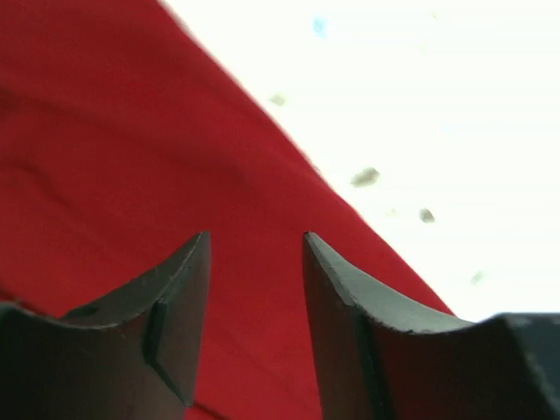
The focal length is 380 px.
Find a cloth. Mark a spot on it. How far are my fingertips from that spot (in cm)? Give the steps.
Where the fingertips would meet: pixel (254, 239), depth ≈ 14.9 cm
Cloth: pixel (101, 143), depth ≈ 17.6 cm
Ahead = object depth − fingertip depth = 17.6 − 14.9 = 2.7 cm
Right of the fingertips ≈ -7.2 cm
Down from the fingertips ≈ -4.1 cm
Straight-line distance = √(ahead² + right² + down²) = √(2.7² + (-7.2)² + (-4.1)²) = 8.7 cm
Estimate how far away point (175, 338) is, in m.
0.09
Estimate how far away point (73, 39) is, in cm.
16.1
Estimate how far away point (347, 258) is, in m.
0.24
